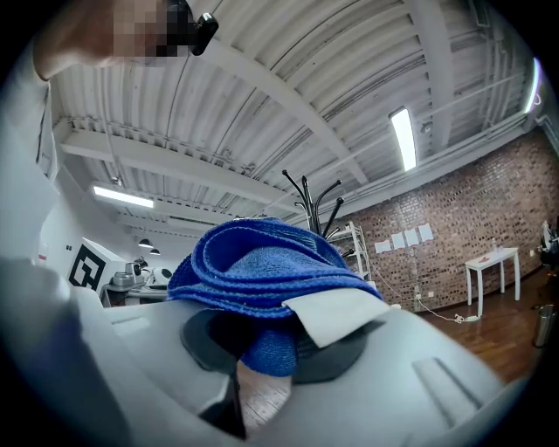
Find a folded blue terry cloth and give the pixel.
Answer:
(258,267)

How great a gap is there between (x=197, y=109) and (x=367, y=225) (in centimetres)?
305.0

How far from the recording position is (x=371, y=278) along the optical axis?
1.97 m

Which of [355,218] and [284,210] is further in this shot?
[284,210]

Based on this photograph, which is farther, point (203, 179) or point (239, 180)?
point (239, 180)

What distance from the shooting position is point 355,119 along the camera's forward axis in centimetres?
118.0

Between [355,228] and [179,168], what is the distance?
281.8 cm

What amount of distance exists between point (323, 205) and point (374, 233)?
1.11 m

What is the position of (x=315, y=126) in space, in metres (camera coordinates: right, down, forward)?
(0.366, -0.958, 1.151)

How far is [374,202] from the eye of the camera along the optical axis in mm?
2154

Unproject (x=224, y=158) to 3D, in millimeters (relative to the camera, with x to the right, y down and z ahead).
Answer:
(-782, -884, 1706)

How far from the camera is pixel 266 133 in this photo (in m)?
1.39

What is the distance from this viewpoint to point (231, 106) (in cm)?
102.4

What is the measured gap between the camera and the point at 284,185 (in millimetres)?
2459

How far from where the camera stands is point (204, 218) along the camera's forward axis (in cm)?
320.5

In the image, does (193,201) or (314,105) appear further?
(193,201)

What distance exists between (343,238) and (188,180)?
2.93 meters

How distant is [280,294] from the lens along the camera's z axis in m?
0.07
